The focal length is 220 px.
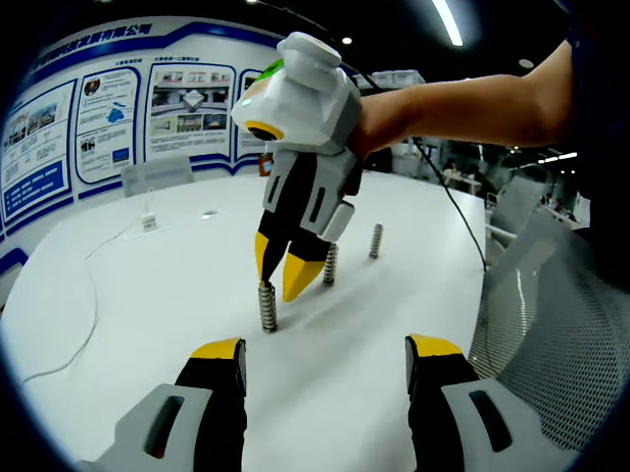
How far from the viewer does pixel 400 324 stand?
217 mm

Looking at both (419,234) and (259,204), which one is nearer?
(419,234)

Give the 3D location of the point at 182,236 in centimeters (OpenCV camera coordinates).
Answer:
(-27.6, -0.1, 39.0)

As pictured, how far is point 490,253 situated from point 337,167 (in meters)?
1.20

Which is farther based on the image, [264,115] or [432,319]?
[432,319]

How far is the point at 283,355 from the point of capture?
0.579ft

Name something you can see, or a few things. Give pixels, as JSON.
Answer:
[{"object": "mesh chair", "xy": [559, 334]}]

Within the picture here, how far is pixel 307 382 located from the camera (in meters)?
0.15

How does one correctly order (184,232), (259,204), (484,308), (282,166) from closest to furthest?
(282,166) < (484,308) < (184,232) < (259,204)

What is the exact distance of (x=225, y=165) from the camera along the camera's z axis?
7.141 ft

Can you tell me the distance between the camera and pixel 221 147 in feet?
6.70

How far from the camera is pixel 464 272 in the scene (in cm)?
32.1

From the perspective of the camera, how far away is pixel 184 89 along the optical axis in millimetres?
1453

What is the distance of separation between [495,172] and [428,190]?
12.920 feet

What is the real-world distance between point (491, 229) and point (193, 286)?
1163 millimetres

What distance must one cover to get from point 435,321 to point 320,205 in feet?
0.65

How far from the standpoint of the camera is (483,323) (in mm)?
233

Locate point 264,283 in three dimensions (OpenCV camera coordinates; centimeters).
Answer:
(-4.4, 4.2, 18.3)
